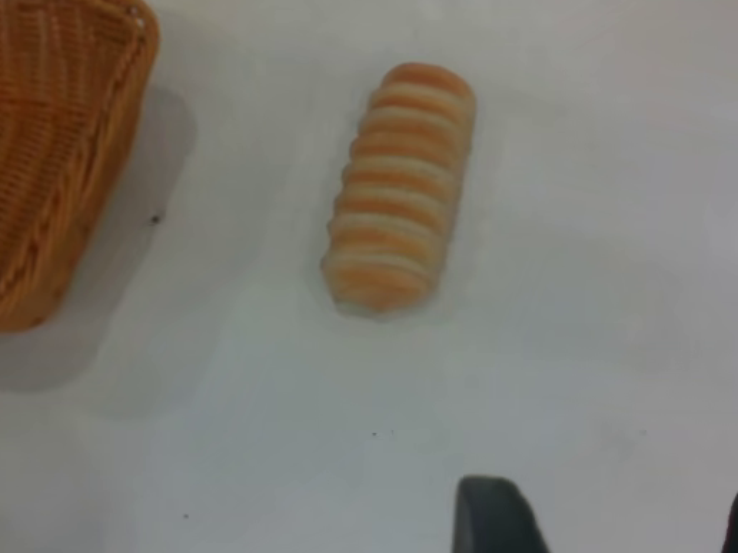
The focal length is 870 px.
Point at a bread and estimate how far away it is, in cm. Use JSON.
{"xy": [401, 187], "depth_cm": 45.1}
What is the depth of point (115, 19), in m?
0.465
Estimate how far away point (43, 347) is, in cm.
48.6
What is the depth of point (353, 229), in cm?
44.9
